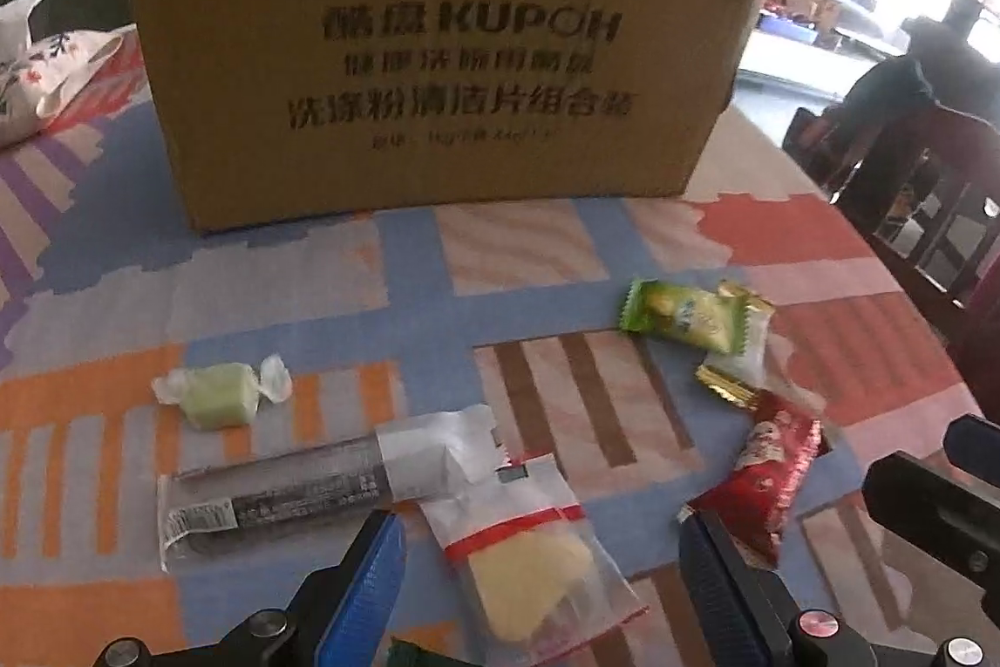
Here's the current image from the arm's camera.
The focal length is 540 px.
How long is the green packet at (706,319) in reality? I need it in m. About 0.046 m.
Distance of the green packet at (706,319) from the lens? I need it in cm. About 18.4 cm.
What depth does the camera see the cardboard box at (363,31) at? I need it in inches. About 5.5 in.
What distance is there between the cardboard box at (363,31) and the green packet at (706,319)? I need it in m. About 0.154 m.
